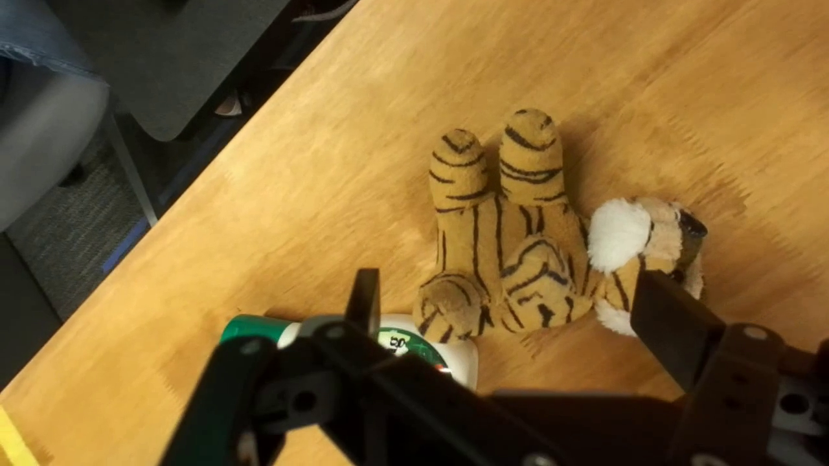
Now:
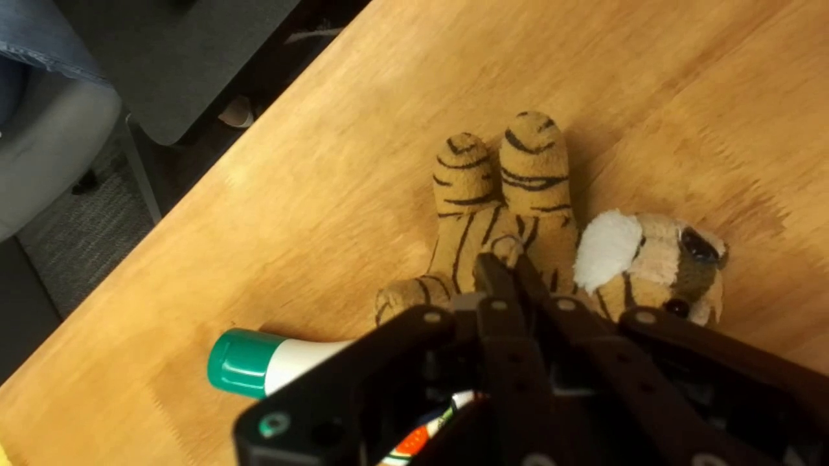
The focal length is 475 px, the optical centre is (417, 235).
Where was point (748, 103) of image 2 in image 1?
[712, 93]
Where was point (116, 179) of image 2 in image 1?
[104, 170]
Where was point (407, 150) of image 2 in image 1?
[398, 142]
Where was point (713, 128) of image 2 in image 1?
[681, 117]
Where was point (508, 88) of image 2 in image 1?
[492, 82]
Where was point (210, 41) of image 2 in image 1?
[203, 40]
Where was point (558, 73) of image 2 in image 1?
[539, 67]
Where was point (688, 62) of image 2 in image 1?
[658, 55]
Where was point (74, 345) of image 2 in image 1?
[85, 336]
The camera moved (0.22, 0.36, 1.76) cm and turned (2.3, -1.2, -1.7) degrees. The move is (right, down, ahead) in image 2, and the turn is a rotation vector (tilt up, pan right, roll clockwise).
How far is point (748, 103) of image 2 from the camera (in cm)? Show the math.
In image 1: (712, 93)
Lens distortion: small
Without the rotation = (712, 93) rotated by (-2.3, 1.2, 1.7) degrees = (727, 121)
Disparity in x = 727 − 748 = -21 px
Pixels from centre = 727 − 417 = 310 px
Depth = (focal length × move right − pixels from centre × move ahead) / disparity = (475 × 0.22 − 310 × 1.76) / (-21) = (104.5 − 545.6) / (-21) = -441.1 / (-21) = 21.0 cm
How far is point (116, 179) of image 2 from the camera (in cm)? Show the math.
In image 1: (104, 170)
Lens distortion: small
Without the rotation = (104, 170) rotated by (-2.3, 1.2, 1.7) degrees = (121, 181)
Disparity in x = 121 − 116 = 5 px, too small to triangulate
Depth by eye ≈ 132.7 cm
